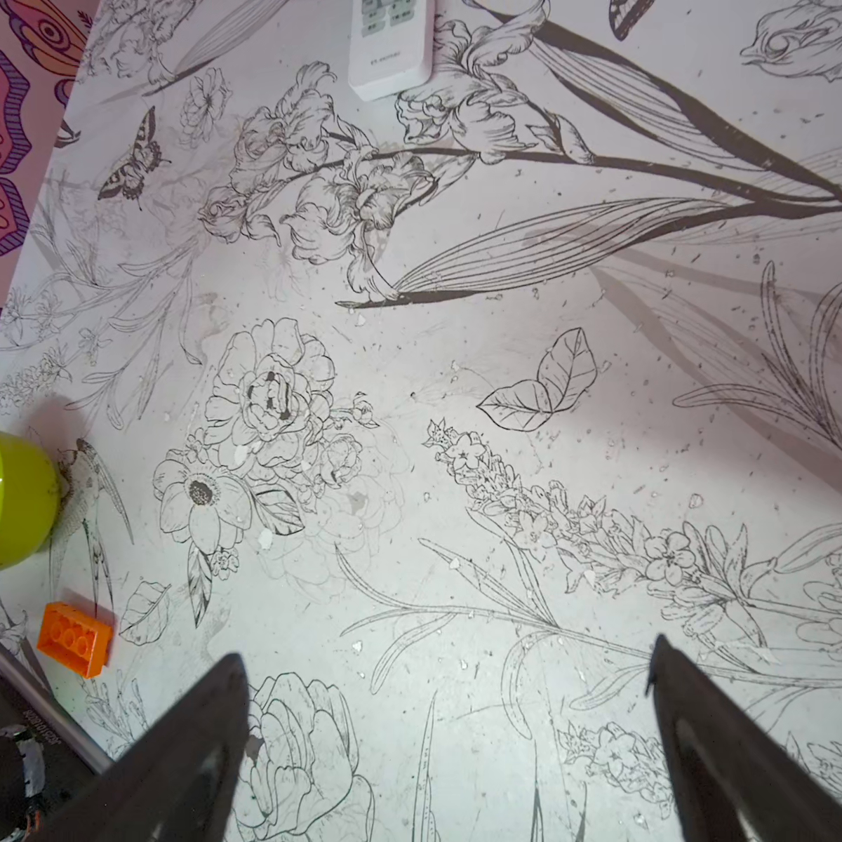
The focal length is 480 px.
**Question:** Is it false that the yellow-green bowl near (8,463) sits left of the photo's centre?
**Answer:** no

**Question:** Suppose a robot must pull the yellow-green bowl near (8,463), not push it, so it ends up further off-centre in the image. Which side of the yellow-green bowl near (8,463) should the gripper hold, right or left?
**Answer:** left

